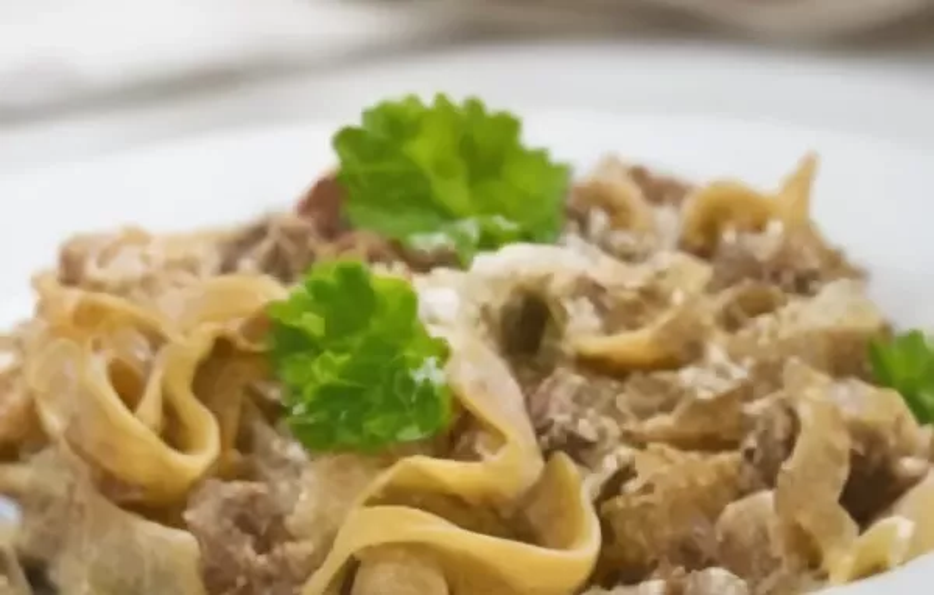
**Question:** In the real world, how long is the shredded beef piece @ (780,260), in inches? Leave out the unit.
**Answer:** 1.2

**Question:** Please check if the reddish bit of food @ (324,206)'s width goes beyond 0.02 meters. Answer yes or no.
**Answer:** no

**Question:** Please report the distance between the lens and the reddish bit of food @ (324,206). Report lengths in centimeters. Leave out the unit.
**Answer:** 45.0

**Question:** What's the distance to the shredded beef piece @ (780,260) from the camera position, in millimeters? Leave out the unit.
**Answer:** 428

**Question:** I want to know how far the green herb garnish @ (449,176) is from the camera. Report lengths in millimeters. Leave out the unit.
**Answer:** 428

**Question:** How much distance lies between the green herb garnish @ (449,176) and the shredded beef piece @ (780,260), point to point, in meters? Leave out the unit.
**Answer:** 0.066

